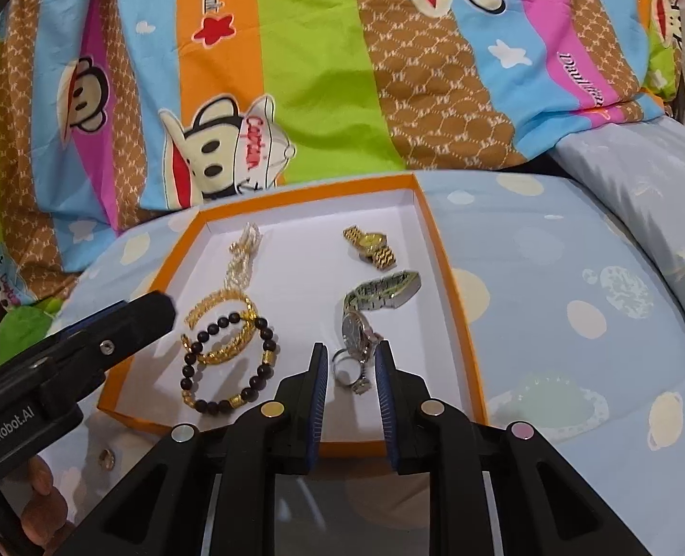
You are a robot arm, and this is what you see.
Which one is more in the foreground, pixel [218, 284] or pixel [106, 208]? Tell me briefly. Of pixel [218, 284] and pixel [106, 208], the lower depth value goes to pixel [218, 284].
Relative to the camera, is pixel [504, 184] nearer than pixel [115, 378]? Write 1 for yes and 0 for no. 0
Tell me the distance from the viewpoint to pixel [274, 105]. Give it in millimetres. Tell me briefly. From the viewpoint of this photo, pixel [274, 105] is 340mm away.
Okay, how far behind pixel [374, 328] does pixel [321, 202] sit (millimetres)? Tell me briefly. Taking pixel [374, 328] as the reference, pixel [321, 202] is farther away by 84mm.
